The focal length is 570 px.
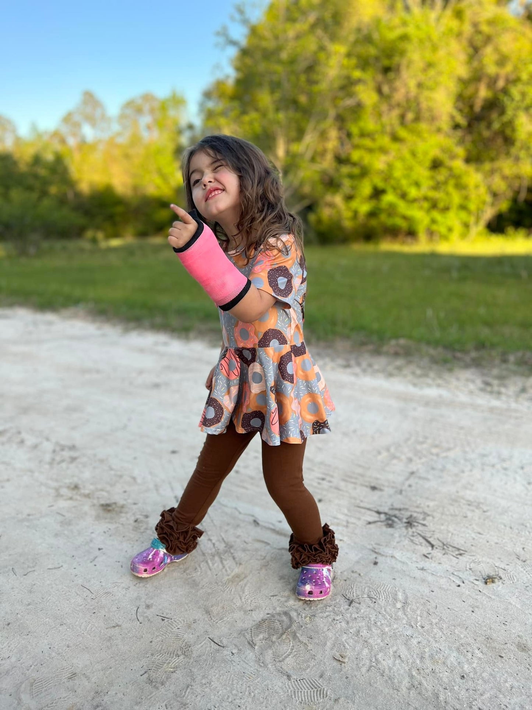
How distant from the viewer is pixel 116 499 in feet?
8.29

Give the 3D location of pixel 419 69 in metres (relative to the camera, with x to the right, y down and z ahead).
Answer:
(4.58, -8.48, 16.91)

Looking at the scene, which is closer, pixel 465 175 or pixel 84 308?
pixel 84 308

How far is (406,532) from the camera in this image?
2232 millimetres

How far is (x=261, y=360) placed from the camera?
69.9 inches

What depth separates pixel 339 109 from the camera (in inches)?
755

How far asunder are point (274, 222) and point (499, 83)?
19.1 meters

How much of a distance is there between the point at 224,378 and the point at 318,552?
0.67 metres

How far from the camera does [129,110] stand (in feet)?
133

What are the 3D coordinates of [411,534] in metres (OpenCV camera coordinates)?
(0.57, 0.70, 2.22)

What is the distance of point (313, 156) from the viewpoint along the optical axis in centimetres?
2030

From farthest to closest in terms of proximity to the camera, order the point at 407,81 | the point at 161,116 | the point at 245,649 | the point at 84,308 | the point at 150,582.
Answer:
the point at 161,116 → the point at 407,81 → the point at 84,308 → the point at 150,582 → the point at 245,649

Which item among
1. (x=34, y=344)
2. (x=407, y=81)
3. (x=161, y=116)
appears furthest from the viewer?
(x=161, y=116)

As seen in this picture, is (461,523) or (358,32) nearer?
(461,523)

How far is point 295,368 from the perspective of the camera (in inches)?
71.5

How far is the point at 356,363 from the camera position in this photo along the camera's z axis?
180 inches

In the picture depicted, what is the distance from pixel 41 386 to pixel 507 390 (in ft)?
10.8

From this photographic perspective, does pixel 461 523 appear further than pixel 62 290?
No

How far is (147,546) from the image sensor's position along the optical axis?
2193 millimetres

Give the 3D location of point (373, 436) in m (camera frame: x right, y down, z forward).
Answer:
(0.60, 0.46, 3.17)

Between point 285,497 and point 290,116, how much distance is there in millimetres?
19997

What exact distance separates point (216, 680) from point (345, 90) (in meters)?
20.5

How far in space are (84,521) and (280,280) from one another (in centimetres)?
137
